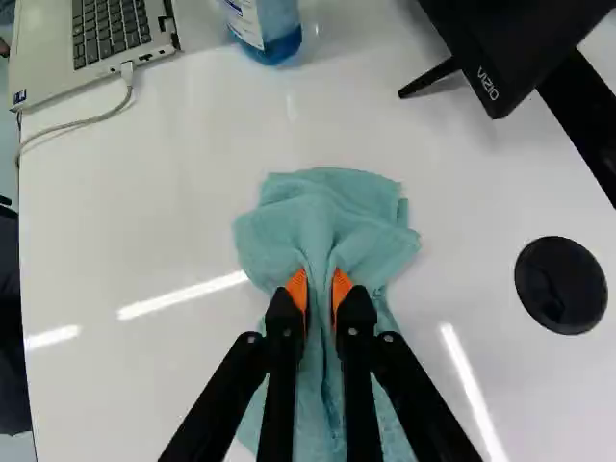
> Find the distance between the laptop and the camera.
0.27 m
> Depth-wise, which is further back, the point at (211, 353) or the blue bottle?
the blue bottle
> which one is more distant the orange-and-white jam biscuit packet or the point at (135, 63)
no orange-and-white jam biscuit packet visible
